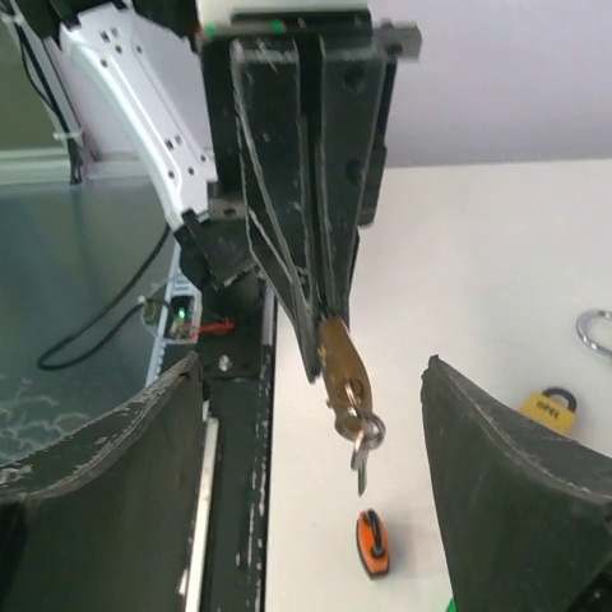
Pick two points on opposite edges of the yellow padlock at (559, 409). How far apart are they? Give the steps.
Physical span: about 4.3 cm
Endpoints: (531, 395), (575, 417)
Apparent span = sqrt((575 - 531)^2 + (417 - 395)^2) = 49 px
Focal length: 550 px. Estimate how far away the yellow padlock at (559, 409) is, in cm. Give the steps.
Depth = focal length * physical span / apparent span = 550 * 4.3 / 49 = 48.3 cm
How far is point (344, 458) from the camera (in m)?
0.511
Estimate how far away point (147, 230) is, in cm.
72.0
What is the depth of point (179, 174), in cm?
49.6
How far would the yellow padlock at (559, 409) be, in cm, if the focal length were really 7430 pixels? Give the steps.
Depth = focal length * physical span / apparent span = 7430 * 4.3 / 49 = 652.0 cm
